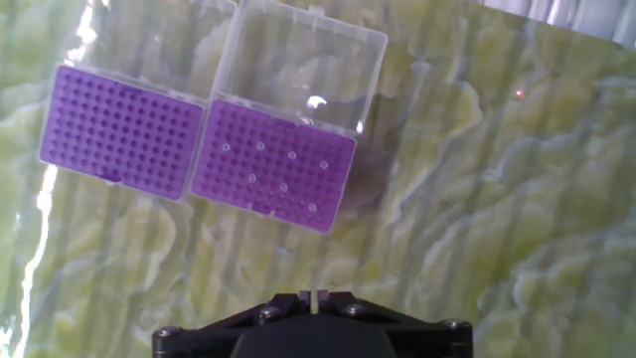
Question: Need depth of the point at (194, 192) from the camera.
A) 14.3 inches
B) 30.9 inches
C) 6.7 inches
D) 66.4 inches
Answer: A

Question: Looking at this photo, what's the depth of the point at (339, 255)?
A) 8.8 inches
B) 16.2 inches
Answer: B

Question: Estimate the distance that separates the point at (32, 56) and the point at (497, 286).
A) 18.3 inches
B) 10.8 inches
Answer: A

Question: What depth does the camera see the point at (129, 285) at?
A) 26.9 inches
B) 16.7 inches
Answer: B

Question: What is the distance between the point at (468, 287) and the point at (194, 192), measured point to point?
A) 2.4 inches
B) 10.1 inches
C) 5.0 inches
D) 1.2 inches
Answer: B

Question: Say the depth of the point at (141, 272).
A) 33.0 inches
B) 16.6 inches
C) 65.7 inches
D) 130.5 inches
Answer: B

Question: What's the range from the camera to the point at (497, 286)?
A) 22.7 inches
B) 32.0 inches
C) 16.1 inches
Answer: C

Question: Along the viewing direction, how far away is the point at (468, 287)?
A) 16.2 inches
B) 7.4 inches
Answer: A

